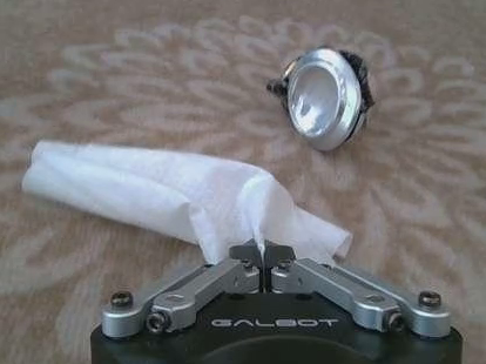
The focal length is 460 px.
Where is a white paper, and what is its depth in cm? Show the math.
Pixel: (209, 202)
Edge pixels: (25, 172), (350, 237)
Apparent span = sqrt((350 - 25)^2 + (237 - 172)^2) = 331 px
Physical span: about 17.6 cm
Depth = focal length * physical span / apparent span = 460 * 17.6 / 331 = 24.5 cm
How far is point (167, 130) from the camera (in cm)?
31.1
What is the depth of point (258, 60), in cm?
41.5
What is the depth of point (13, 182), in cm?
25.4
